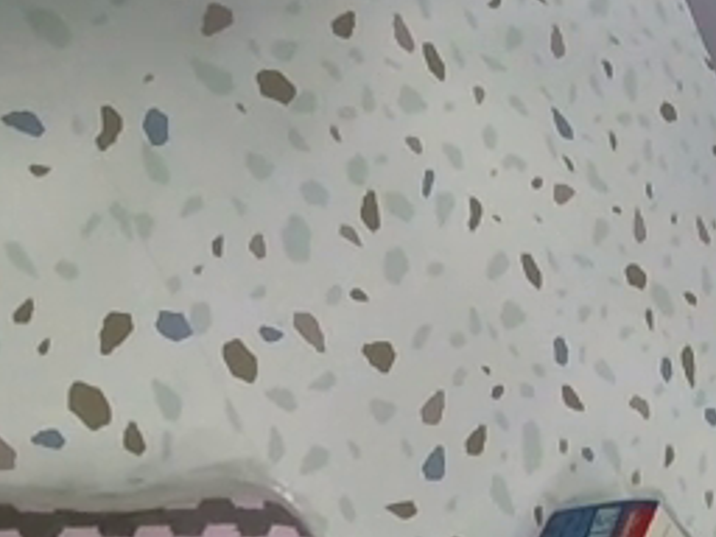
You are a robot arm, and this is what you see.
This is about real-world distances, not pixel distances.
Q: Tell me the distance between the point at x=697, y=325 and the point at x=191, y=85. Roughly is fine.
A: Close to 37 centimeters.
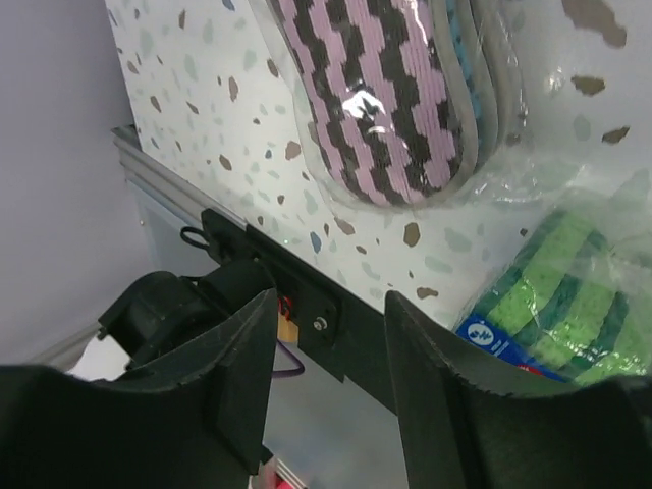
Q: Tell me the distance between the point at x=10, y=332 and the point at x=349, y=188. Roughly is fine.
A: Close to 58 centimeters.
